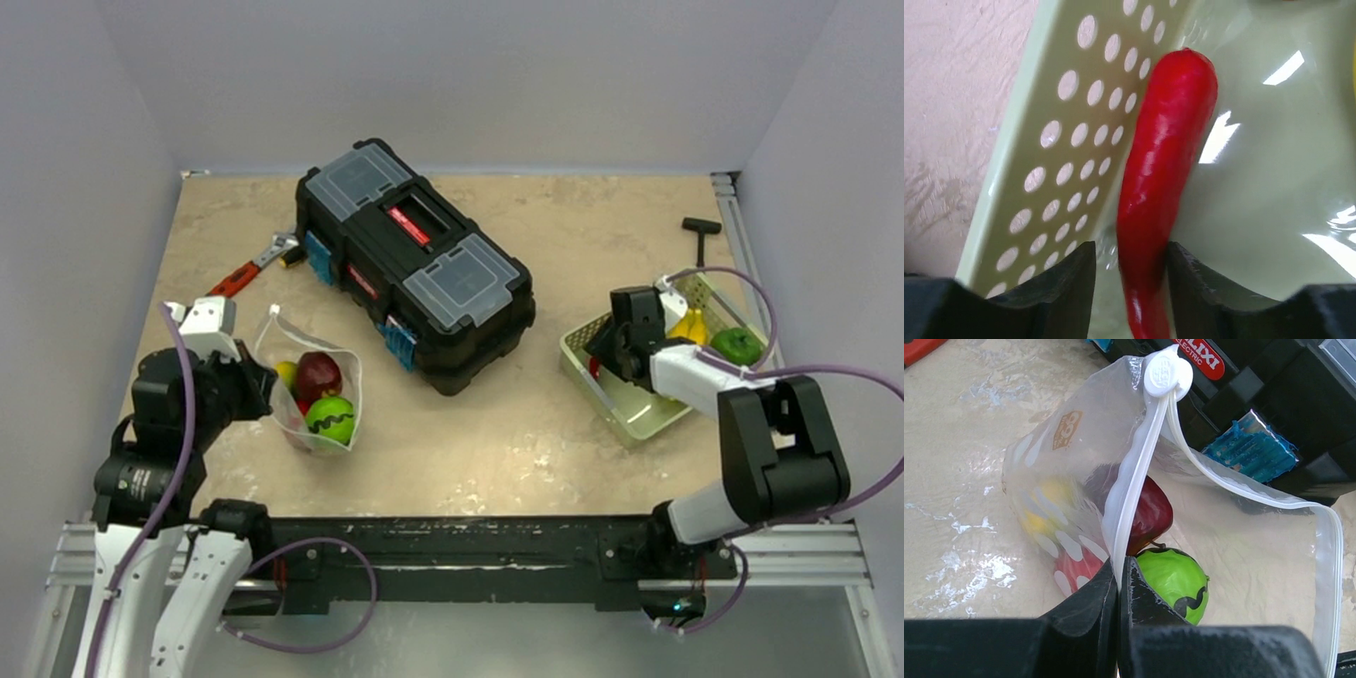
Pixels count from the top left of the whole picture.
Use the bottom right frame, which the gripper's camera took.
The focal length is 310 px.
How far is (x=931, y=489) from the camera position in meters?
0.33

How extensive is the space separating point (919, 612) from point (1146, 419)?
31.3 centimetres

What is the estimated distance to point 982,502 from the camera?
34.0 centimetres

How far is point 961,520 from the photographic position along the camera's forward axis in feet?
1.08

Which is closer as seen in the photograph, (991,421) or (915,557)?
(915,557)

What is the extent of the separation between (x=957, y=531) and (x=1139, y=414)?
0.28 metres

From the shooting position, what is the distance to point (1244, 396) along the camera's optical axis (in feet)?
0.87

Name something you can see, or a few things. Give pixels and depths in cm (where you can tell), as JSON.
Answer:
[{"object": "white zipper", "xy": [1139, 459], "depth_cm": 12.1}, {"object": "red fruit", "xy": [1075, 566]}, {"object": "slider", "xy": [1167, 371], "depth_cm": 10.7}]

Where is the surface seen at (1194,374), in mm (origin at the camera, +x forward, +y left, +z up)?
(296, -64, 131)

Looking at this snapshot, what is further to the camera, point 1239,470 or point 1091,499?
point 1239,470

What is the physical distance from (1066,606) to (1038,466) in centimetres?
14.4

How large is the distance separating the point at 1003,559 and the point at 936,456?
0.14 meters

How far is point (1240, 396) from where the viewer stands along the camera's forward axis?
10.45 inches

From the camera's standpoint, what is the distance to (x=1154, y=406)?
117 mm

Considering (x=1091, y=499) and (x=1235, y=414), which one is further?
(x=1235, y=414)

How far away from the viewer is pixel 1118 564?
120mm

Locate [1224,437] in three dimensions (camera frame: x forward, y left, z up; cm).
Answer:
(30.1, -9.4, 7.1)

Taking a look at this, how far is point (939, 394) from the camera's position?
35.4cm
